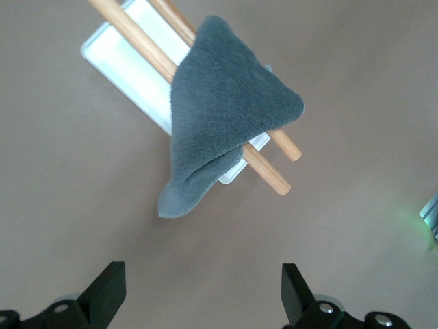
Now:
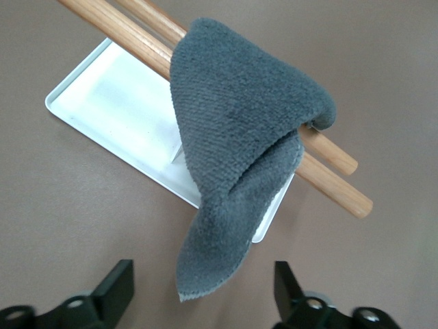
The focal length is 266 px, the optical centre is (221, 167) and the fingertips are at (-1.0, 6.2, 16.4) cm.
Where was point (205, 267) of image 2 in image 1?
[171, 207]
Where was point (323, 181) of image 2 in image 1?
[260, 169]
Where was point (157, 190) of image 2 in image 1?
[160, 132]
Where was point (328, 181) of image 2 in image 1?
[263, 171]
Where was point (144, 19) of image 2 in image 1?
[164, 17]
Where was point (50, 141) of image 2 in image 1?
[84, 81]
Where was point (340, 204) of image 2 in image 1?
[269, 185]
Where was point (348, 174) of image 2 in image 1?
[292, 160]
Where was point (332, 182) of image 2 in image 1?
[265, 171]
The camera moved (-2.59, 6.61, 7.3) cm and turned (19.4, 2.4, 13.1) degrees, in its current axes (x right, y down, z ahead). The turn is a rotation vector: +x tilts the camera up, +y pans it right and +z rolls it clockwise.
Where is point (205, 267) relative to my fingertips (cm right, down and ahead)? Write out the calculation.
Same point in image 1: (171, 207)
Lens distortion: small
Without the rotation = (171, 207) rotated by (-19.4, -2.4, -13.1) degrees = (175, 322)
Disparity in y = 322 − 267 = 55 px
Pixels from centre = 322 − 167 = 155 px
Depth = (focal length × move down − pixels from centre × move ahead) ÷ disparity = (266 × 6.61 − 155 × 7.3) ÷ 55 = (1758.26 − 1131.5) ÷ 55 = 626.76 ÷ 55 = 11.4 cm
Right of the camera = (x − centre x) × depth ÷ focal length = (205 − 221) × 11.4 ÷ 266 = -0.7 cm
Down from the camera = (y − centre y) × depth ÷ focal length = (267 − 167) × 11.4 ÷ 266 = 4.3 cm
From the fingertips = (right, down, depth) − fingertips = (-0.7, 4.3, 11.4) − (-1.0, 6.2, 16.4) = (0.3, -1.9, -5.0) cm
Is that point where the fingertips would close? no
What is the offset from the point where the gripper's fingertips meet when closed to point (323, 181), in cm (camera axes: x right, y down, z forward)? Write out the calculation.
Same point in image 1: (260, 169)
Lens distortion: small
Without the rotation = (260, 169) rotated by (-19.4, -2.4, -13.1) degrees = (261, 253)
Disparity in y = 253 − 181 = 72 px
Pixels from centre = 253 − 167 = 86 px
Depth = (focal length × move down − pixels from centre × move ahead) ÷ disparity = (266 × 6.61 − 86 × 7.3) ÷ 72 = (1758.26 − 627.8) ÷ 72 = 1130.46 ÷ 72 = 15.7 cm
Right of the camera = (x − centre x) × depth ÷ focal length = (323 − 221) × 15.7 ÷ 266 = 6.0 cm
Down from the camera = (y − centre y) × depth ÷ focal length = (181 − 167) × 15.7 ÷ 266 = 0.8 cm
From the fingertips = (right, down, depth) − fingertips = (6.0, 0.8, 15.7) − (-1.0, 6.2, 16.4) = (7.0, -5.4, -0.7) cm
Is that point where the fingertips would close? no
